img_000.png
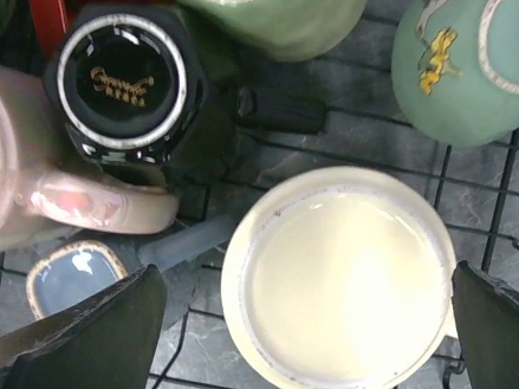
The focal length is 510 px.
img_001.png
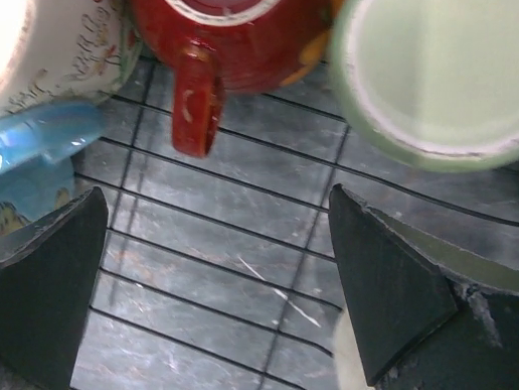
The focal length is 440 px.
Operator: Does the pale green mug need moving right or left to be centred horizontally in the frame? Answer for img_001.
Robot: left
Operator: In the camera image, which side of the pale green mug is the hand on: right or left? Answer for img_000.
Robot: left
